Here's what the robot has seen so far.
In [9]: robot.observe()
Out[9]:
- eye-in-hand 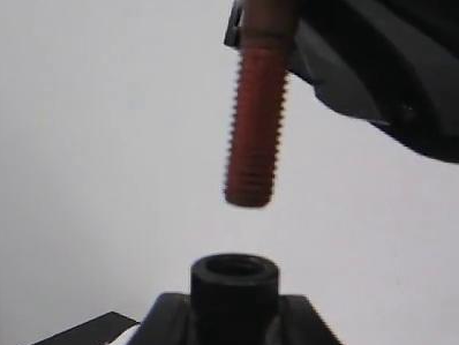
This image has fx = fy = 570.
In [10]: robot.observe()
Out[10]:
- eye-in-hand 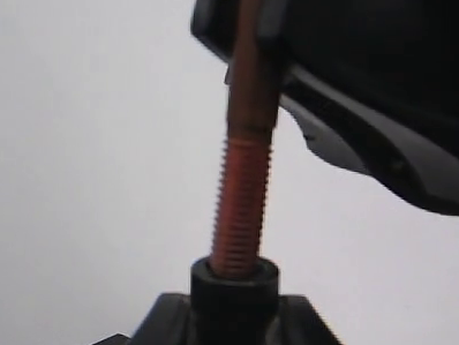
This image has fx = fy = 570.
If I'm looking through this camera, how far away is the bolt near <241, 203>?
roughly 10.1 cm

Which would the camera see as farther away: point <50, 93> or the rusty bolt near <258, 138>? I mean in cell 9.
point <50, 93>

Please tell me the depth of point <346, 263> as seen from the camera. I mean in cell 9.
roughly 71.4 cm

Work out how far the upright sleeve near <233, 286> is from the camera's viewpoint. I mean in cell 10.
roughly 10.0 cm

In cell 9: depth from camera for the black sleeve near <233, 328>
roughly 10.1 cm

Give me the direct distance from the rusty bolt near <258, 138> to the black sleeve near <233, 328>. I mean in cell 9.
roughly 3.8 cm

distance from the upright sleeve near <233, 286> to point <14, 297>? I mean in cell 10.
roughly 100.3 cm

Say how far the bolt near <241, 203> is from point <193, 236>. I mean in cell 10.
roughly 71.2 cm

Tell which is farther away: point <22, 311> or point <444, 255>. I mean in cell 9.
point <22, 311>

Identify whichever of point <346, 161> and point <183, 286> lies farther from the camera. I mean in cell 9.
point <183, 286>

